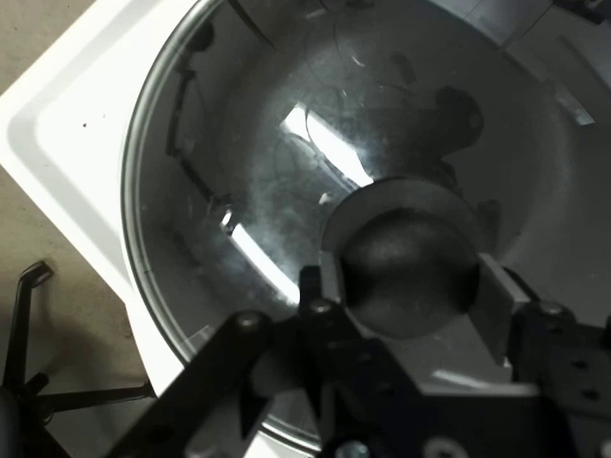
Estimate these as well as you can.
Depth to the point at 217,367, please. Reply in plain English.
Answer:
In this image, the depth of the point at 217,367 is roughly 10.1 centimetres.
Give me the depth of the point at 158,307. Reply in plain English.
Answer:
From the look of it, the point at 158,307 is 22.5 centimetres from the camera.
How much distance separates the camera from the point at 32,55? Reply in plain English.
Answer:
The point at 32,55 is at a depth of 111.5 centimetres.
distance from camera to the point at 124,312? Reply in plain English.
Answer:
The depth at the point at 124,312 is 129.8 centimetres.
